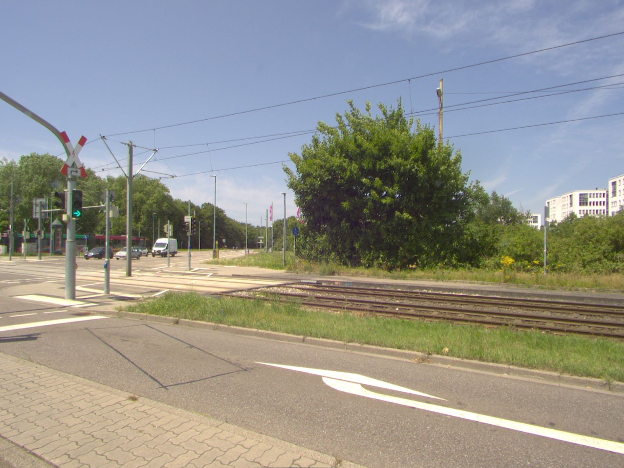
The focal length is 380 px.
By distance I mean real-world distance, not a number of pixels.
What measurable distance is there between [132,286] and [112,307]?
260 inches

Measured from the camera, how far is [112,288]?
47.8ft

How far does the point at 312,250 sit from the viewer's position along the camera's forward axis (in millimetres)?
26690

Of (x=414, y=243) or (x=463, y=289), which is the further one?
(x=414, y=243)

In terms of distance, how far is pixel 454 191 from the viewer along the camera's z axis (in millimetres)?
22073

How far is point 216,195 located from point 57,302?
29888 mm

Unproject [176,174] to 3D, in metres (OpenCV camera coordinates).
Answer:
(-8.47, -3.55, 23.72)

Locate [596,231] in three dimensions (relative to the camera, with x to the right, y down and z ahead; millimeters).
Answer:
(13729, -112, 19174)

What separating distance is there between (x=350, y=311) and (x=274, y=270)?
54.7 ft

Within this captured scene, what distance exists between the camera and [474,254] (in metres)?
21.9

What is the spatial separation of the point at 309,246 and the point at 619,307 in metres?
18.0

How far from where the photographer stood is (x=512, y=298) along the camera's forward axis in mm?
13199

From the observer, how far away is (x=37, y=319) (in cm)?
776

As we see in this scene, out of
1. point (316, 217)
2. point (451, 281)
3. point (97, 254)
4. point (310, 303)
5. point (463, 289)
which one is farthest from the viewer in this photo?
point (97, 254)

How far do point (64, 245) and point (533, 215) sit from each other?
265 ft

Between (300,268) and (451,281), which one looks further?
(300,268)

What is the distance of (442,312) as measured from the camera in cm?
1091

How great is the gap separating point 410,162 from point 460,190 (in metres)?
4.23

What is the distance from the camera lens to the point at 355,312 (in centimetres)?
1069

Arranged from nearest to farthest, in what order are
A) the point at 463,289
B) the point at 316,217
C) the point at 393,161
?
the point at 463,289, the point at 393,161, the point at 316,217

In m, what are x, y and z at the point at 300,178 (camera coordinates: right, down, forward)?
(-0.85, -3.96, 28.35)

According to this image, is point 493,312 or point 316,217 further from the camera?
point 316,217

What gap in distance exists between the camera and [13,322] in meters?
7.24
